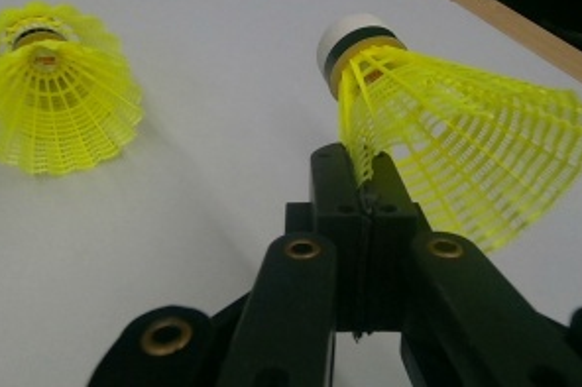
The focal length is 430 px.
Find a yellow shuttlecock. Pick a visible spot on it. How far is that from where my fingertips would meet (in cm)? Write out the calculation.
Where the fingertips would meet: at (343, 176), depth ≈ 11.2 cm
Yellow shuttlecock: at (54, 110), depth ≈ 20.1 cm
Forward = object depth - fingertip depth = 20.1 - 11.2 = 8.9 cm
Right of the fingertips ≈ -13.0 cm
Down from the fingertips ≈ -2.6 cm
Total distance = √(forward² + right² + down²) = √(8.9² + (-13.0)² + (-2.6)²) = 16.0 cm
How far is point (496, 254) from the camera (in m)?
0.215
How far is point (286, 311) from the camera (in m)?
0.056
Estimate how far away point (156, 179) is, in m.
0.206
